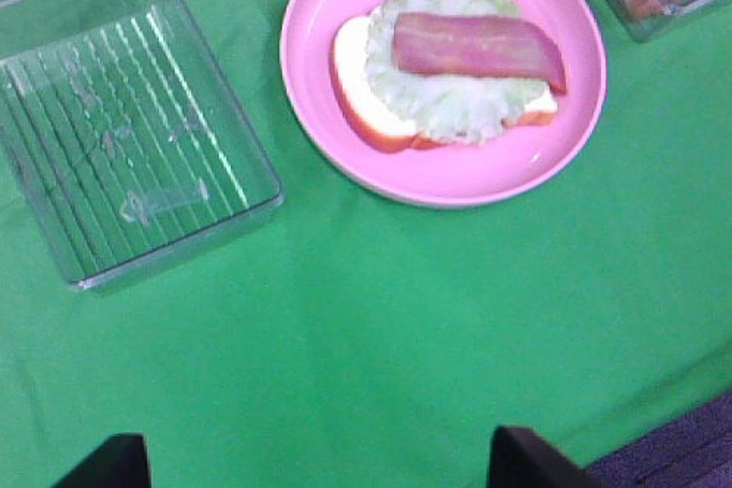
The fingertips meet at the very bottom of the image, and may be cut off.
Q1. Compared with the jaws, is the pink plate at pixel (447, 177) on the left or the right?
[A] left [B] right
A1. B

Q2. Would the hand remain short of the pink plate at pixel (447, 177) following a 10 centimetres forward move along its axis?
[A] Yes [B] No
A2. A

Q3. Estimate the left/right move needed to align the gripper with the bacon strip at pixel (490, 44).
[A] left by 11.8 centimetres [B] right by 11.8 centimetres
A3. B

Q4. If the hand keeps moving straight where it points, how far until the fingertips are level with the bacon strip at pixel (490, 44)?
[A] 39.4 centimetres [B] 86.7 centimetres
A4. A

